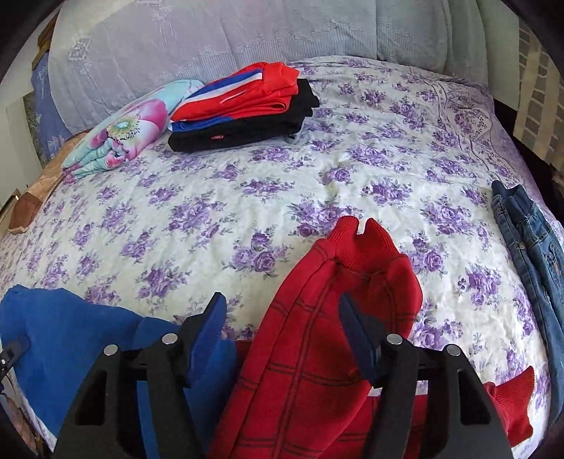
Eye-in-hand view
I want to know how far pixel (387, 164) is from the camera. Give it in centimeters. Tell me briefly. Answer: It's 29.0 cm away.
Which has the lower depth value, pixel (245, 320) or pixel (155, 97)? Tell me briefly. Answer: Pixel (245, 320), it seems.
what depth is pixel (238, 418) at
Give it in centimeters. Tell me briefly. Answer: That's 8.3 cm.
